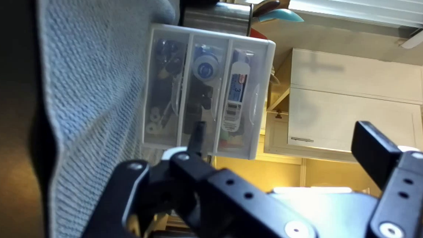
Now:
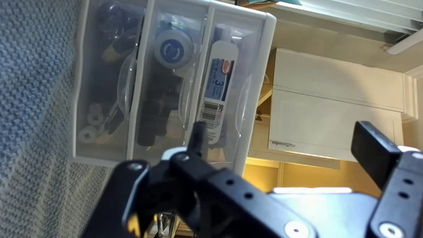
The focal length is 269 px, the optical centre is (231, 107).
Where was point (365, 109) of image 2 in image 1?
[383, 103]
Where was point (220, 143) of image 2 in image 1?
[239, 131]
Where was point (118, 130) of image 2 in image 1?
[167, 125]
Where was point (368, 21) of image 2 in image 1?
[379, 18]
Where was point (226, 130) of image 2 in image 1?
[243, 122]
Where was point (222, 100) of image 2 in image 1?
[240, 101]
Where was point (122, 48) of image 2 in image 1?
[171, 69]
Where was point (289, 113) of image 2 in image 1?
[307, 109]
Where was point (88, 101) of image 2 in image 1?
[151, 105]
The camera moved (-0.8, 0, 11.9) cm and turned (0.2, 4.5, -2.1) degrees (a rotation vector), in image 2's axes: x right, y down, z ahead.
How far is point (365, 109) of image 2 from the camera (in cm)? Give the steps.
In image 1: (383, 103)
Lens distortion: small
Without the rotation = (383, 103) rotated by (-0.2, -4.5, 2.1) degrees = (356, 109)
Parallax in x = 356 - 365 = -9 px, too small to triangulate
Estimated depth ≈ 188.9 cm
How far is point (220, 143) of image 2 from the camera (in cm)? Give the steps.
In image 1: (239, 131)
Lens distortion: small
Without the rotation = (239, 131) rotated by (-0.2, -4.5, 2.1) degrees = (217, 132)
Parallax in y = 132 - 143 = -11 px
Pixels from centre = 132 - 107 = 25 px
Depth = (focal length · move down - pixels from centre · move ahead) / parallax = (269 · 0 - 25 · 11.9) / (-11) = (0 - 297.5) / (-11) = -297.5 / (-11) = 27.0 cm
